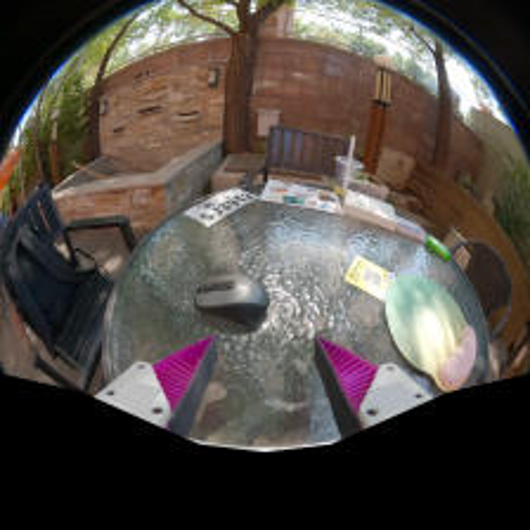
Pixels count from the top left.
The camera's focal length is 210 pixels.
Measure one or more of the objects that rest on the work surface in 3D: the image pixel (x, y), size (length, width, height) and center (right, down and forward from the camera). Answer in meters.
- gray computer mouse: [240, 299], [0.087, 0.044, 0.036], [-0.040, 0.043, 0.245] m

